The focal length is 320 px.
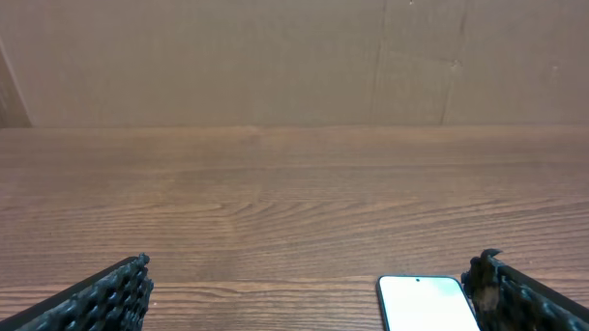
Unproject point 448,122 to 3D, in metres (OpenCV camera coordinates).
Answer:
(0.310, -0.088, 0.626)

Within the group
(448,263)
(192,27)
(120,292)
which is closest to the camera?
(120,292)

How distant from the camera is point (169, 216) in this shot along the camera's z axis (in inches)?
15.07

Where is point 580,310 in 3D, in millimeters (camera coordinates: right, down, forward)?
(57, 29, 62)

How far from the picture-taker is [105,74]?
56.8 cm

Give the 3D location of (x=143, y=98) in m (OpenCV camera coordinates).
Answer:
(-0.282, -0.125, 0.591)

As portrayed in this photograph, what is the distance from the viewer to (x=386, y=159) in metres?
0.498

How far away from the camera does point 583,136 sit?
0.567m

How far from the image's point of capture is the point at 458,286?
286 millimetres

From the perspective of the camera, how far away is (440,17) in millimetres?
531

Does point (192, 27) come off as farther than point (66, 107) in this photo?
No

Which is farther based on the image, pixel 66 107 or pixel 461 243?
pixel 66 107

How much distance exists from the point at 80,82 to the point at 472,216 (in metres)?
0.673

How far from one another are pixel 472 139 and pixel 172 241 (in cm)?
51.8

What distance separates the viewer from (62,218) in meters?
0.381

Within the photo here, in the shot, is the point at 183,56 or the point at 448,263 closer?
the point at 448,263

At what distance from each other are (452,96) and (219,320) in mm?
565

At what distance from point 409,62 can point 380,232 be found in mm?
358

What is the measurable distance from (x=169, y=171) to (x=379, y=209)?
30.8 cm

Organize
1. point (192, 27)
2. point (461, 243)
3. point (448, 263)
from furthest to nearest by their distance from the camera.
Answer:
point (192, 27)
point (461, 243)
point (448, 263)

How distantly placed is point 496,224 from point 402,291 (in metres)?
0.169

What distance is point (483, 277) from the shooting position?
0.085m

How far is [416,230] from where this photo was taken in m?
0.358
